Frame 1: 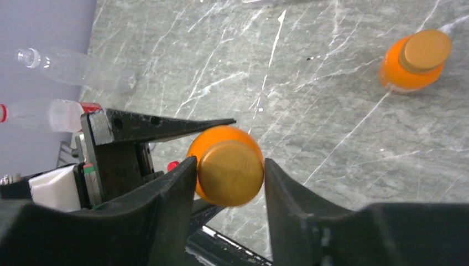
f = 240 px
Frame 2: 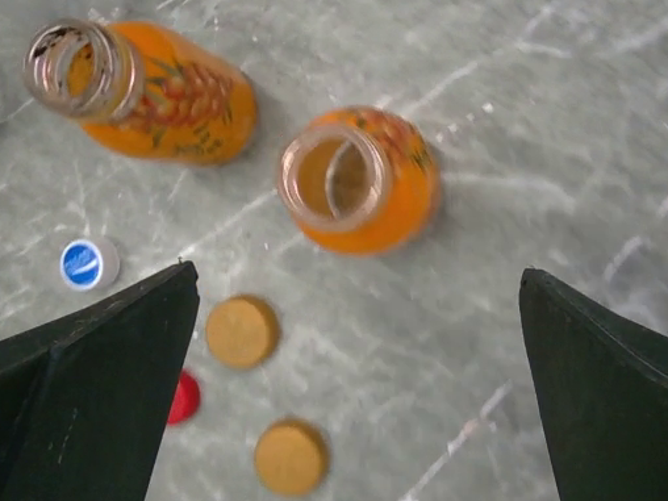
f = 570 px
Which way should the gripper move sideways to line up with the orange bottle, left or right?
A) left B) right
A) left

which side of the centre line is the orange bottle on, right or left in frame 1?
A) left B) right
B) right

